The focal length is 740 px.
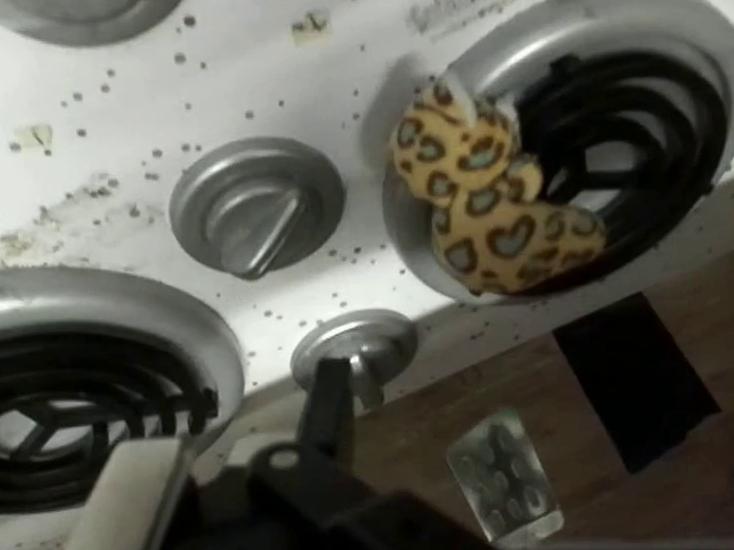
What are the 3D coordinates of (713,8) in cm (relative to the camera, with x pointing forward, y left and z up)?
(21.6, -10.4, 8.0)

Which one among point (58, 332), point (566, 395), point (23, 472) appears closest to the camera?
point (58, 332)

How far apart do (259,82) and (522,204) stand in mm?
78

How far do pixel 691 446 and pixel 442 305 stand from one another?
0.398ft

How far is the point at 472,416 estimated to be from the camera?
333mm

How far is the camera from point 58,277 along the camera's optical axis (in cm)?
23.2

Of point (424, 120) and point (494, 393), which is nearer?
point (424, 120)

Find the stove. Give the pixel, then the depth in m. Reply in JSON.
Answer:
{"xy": [239, 83], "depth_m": 0.202}

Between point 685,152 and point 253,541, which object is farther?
point 685,152

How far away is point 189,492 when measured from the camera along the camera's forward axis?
0.11 meters

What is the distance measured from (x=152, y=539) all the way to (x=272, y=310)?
181mm

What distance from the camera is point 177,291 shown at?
25.3cm

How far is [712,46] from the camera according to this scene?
8.71 inches

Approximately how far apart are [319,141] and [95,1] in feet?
0.24

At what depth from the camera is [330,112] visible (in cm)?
21.6

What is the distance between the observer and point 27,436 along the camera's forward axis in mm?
274

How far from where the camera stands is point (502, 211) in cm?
19.0

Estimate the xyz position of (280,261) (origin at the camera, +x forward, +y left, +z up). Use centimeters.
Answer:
(24.6, 2.8, 0.4)
